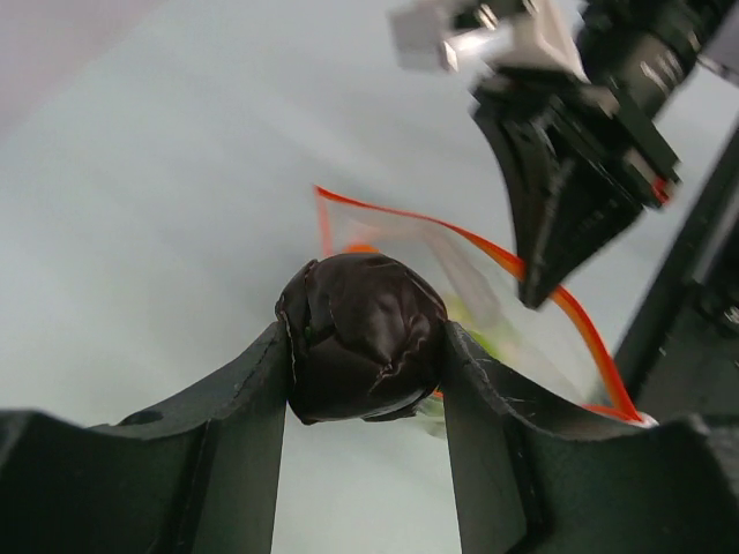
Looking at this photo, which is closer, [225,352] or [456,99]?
[225,352]

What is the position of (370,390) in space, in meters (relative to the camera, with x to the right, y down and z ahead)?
(-0.001, 0.032, 0.124)

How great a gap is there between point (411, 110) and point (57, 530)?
56.9cm

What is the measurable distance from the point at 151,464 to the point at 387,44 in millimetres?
622

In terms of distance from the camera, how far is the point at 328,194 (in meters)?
0.516

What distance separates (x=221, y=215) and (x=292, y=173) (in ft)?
0.306

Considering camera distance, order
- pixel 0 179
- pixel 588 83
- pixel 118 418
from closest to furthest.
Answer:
pixel 588 83 < pixel 118 418 < pixel 0 179

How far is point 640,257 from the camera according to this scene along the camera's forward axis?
0.527 metres

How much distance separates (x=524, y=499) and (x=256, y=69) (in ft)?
1.960

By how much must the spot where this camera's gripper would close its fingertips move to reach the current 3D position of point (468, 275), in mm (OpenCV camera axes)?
(105, -15, 347)

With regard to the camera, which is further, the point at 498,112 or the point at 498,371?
the point at 498,112

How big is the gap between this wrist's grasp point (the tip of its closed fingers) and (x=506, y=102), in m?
0.137

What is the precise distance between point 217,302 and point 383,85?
0.331 meters

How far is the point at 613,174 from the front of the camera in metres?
0.224

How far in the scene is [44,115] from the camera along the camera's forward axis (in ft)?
1.720

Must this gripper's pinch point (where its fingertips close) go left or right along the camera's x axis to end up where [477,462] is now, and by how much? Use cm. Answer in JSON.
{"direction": "right", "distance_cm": 2.3}

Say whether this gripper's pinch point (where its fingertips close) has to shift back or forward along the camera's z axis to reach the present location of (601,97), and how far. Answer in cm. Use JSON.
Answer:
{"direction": "forward", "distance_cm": 4.2}

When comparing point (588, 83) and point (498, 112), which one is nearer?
point (588, 83)

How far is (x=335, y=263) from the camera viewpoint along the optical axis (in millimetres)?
146

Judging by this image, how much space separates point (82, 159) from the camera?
510 millimetres

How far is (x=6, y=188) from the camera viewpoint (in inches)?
19.43

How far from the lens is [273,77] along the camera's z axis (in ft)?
1.834

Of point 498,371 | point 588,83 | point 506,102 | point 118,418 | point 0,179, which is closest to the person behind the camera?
point 498,371

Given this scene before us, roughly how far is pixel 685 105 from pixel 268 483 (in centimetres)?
72.0

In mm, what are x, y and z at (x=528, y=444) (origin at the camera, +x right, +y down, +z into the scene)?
(21, 24, 61)

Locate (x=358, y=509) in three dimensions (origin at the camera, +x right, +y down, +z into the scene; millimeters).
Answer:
(-14, 224, 420)

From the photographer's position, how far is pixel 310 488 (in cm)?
42.2
